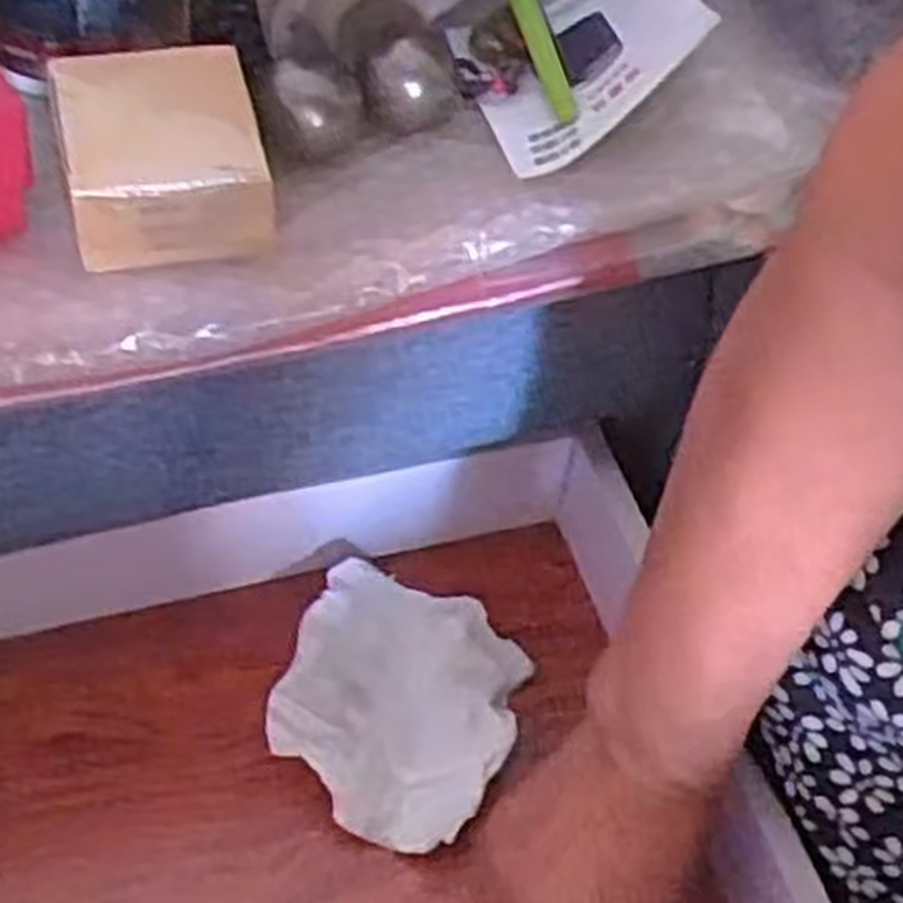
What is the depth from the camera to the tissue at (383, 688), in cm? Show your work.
Opposite edges: (470, 596), (364, 842)
True span across the view ≈ 11.4 cm
Span in the image = √((470 - 364)² + (842 - 596)²) = 268 px
Focal length ≈ 1220 px
Distance = focal length × true span / span in the image = 1220 × 11.4 / 268 = 51.9 cm
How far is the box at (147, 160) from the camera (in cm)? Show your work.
Opposite edges: (152, 50), (174, 264)
True span across the view ≈ 6.9 cm
Span in the image = √((174 - 152)² + (264 - 50)²) = 215 px
Distance = focal length × true span / span in the image = 1220 × 6.9 / 215 = 39.2 cm
